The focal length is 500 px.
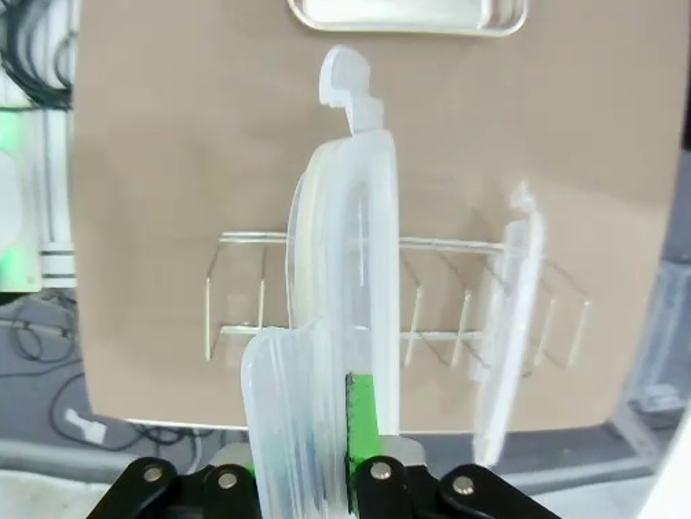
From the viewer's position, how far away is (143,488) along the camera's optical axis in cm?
9.4

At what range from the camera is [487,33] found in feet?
1.287

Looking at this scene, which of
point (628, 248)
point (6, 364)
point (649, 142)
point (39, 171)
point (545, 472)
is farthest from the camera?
point (545, 472)

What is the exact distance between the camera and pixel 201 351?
0.452 m

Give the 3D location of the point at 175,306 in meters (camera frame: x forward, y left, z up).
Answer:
(0.436, 0.154, -0.041)

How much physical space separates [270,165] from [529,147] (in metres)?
0.232

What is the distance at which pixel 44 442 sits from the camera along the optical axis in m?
1.402

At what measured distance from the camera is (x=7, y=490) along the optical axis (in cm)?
128.9

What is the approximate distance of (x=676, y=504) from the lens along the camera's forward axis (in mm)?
628

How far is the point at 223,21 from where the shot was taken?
0.371 m

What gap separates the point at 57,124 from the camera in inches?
19.43

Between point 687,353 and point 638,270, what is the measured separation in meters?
1.511

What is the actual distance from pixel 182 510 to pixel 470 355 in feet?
1.389

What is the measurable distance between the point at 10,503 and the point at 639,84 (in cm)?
189.4

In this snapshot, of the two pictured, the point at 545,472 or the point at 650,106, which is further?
the point at 545,472

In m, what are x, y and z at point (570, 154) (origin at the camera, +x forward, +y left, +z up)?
(0.437, -0.213, 0.102)

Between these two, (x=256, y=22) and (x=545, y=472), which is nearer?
(x=256, y=22)

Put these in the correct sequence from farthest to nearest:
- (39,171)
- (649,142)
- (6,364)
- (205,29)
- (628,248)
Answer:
(6,364), (39,171), (628,248), (649,142), (205,29)

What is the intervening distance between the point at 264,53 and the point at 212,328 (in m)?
0.247

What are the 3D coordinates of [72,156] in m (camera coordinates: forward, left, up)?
(0.387, 0.237, 0.094)

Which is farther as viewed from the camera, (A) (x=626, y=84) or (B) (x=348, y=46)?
(A) (x=626, y=84)

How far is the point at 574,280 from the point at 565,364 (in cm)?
9.9

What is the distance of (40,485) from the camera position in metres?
1.341
